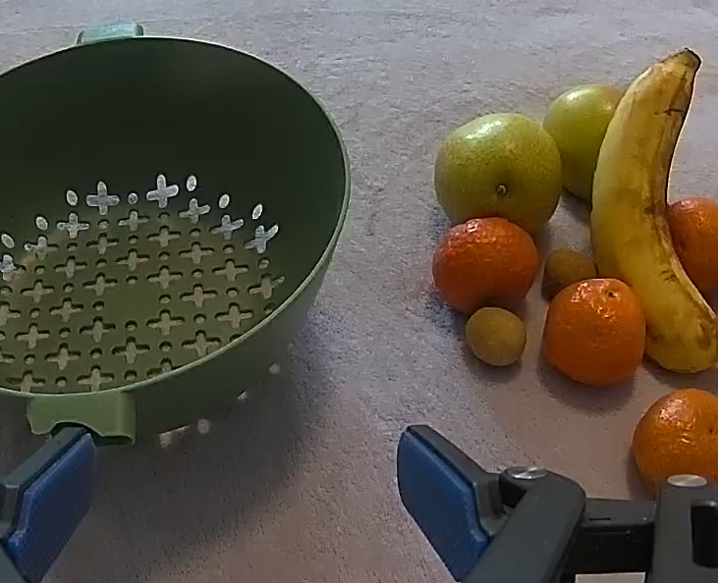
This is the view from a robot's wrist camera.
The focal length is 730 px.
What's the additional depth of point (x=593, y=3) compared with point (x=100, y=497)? About 255 millimeters.
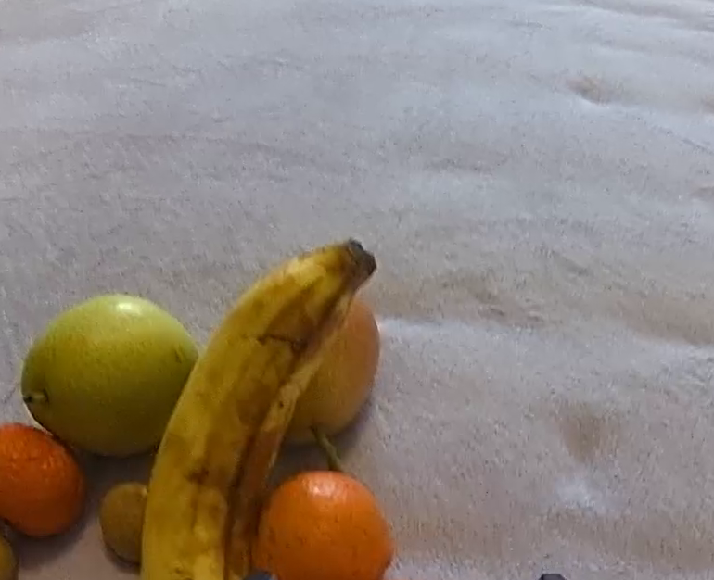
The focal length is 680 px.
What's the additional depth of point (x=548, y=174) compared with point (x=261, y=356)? About 182 millimeters.
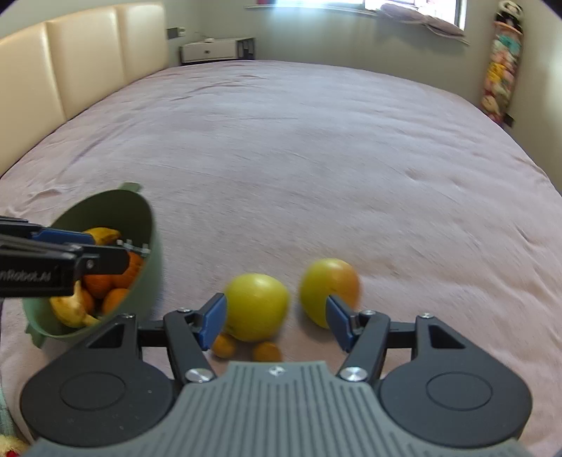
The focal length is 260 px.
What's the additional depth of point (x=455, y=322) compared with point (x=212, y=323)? About 132 millimeters.
